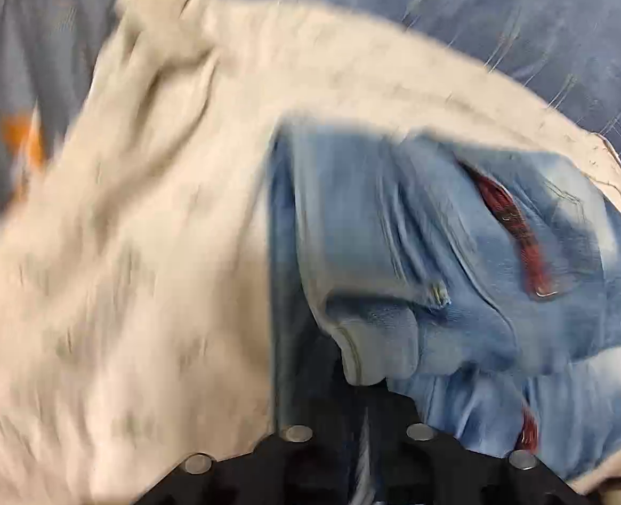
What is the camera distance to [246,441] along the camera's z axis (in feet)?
0.471

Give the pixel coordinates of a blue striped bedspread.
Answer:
[510,27]

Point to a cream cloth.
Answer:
[137, 240]

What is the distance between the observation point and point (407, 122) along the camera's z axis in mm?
336

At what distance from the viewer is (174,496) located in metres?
0.052

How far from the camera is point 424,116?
0.351 m

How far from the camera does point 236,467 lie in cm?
6.3

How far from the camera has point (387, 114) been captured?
334 mm

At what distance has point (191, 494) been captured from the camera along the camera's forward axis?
0.054 metres

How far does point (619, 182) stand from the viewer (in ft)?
1.552
